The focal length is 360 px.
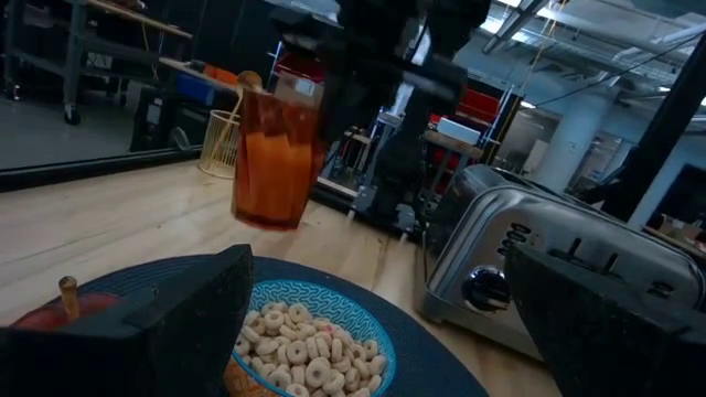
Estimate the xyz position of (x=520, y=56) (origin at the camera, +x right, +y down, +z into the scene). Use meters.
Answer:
(2.038, -1.792, 4.383)

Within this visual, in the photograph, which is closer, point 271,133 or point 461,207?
point 271,133

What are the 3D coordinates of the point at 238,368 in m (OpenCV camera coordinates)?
(-0.065, 0.094, 0.199)

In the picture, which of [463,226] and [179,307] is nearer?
[179,307]

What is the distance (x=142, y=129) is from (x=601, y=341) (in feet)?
10.929

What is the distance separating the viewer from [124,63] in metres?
3.443

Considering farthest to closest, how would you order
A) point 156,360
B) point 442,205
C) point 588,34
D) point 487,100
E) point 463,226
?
point 588,34 → point 487,100 → point 442,205 → point 463,226 → point 156,360

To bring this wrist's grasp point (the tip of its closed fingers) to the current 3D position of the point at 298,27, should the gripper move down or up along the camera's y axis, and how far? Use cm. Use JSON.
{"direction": "up", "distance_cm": 17.2}

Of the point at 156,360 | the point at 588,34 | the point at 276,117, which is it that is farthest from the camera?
the point at 588,34

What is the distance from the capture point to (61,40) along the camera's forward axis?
317.2 cm

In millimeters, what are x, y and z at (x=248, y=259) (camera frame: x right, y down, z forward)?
(-30, 16, 100)

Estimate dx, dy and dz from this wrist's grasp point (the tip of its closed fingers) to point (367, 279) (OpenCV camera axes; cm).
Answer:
(0.7, 8.4, 36.3)

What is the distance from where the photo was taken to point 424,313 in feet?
1.409

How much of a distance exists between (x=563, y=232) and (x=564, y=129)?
4.722 m

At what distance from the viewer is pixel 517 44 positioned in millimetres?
4363

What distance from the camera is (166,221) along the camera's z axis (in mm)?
425

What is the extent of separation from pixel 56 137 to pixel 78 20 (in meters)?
1.046

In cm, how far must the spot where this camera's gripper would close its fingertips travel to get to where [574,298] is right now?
4.9

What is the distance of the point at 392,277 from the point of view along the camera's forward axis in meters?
0.505

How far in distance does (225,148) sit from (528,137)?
4586 millimetres

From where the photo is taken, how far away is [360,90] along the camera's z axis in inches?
11.96

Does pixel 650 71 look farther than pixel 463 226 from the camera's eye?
Yes

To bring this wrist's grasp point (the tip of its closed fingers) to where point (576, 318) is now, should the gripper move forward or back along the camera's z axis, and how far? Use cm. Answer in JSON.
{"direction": "back", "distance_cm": 3.1}

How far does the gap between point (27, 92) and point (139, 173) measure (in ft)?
12.575

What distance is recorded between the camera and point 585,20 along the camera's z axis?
3880 mm

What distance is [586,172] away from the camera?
4360mm

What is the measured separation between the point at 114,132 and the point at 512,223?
3580 millimetres
